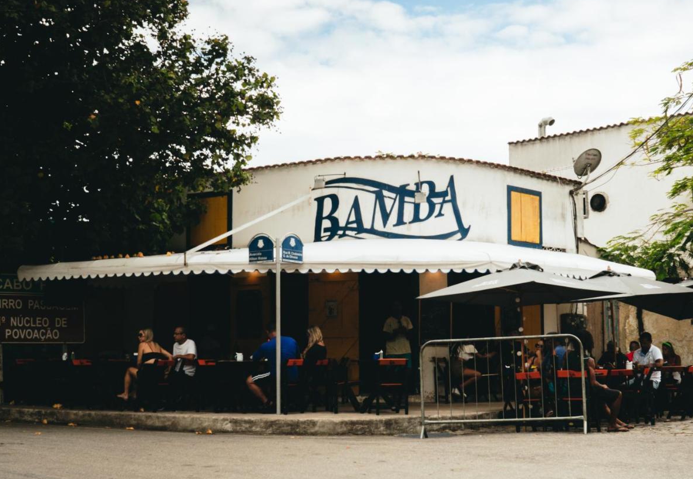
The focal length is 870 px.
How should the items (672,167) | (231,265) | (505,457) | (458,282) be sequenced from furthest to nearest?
(672,167) > (458,282) > (231,265) > (505,457)

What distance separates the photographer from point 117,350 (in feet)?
61.8

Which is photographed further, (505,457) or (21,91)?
(21,91)

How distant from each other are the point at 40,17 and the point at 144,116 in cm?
224

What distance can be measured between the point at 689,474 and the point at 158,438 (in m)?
6.25

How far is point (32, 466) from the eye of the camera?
7.91 meters

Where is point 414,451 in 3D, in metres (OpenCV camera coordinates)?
(0.72, 2.25, 9.23)

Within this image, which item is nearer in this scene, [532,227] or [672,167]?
[532,227]

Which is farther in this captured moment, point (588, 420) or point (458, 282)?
point (458, 282)

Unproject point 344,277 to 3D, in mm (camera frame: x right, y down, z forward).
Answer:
(-38, 705, 16184)

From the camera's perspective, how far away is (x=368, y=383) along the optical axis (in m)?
12.8

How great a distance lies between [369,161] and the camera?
1580cm

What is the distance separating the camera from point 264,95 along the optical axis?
17.0m

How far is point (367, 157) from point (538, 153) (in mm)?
13376

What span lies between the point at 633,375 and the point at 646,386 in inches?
11.2

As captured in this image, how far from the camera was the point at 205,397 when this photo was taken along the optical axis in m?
13.6

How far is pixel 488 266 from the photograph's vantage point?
1324 cm

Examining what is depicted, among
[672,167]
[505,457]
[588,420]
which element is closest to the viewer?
[505,457]

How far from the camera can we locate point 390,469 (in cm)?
779

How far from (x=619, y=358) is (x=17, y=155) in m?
10.5

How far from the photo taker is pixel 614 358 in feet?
44.8

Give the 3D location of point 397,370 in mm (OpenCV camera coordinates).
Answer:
(723, 1839, 12222)

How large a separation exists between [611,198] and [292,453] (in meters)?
19.7
